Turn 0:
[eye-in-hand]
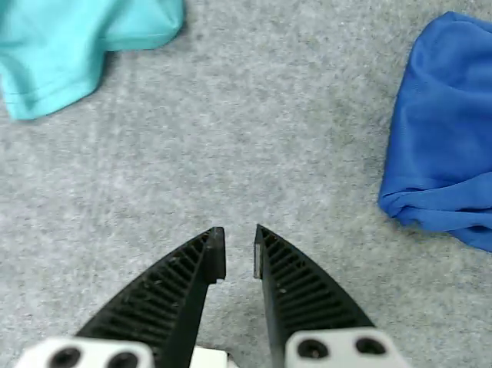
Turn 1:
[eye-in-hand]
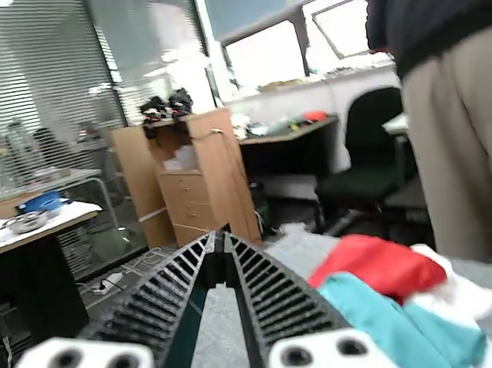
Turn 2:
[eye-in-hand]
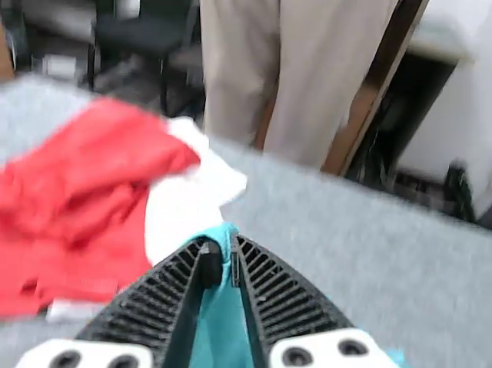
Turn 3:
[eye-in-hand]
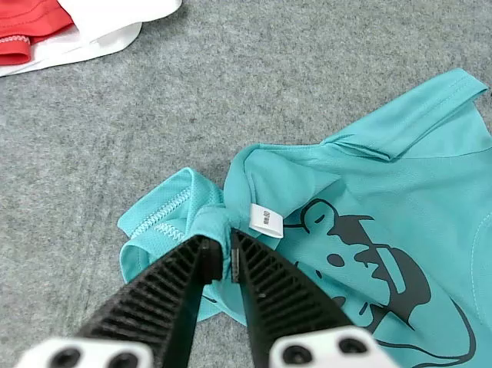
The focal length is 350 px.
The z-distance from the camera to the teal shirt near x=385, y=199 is 23.3 centimeters.
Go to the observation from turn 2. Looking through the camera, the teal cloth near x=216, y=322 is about 13.5 centimeters away.
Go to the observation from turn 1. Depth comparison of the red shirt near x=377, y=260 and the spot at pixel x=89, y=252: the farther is the spot at pixel x=89, y=252.
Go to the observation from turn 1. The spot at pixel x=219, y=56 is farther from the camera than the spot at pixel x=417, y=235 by 157.7 centimeters.
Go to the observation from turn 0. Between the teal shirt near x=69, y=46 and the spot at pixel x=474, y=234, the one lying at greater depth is the spot at pixel x=474, y=234.
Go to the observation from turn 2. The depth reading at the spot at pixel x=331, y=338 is 7.6 centimeters.
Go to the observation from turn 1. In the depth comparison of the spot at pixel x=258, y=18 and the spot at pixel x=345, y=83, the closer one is the spot at pixel x=345, y=83.
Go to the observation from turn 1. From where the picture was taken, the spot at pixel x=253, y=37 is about 314.6 centimeters away.
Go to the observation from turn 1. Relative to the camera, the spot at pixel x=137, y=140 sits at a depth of 256.2 centimeters.
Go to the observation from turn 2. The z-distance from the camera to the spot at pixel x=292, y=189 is 40.0 centimeters.
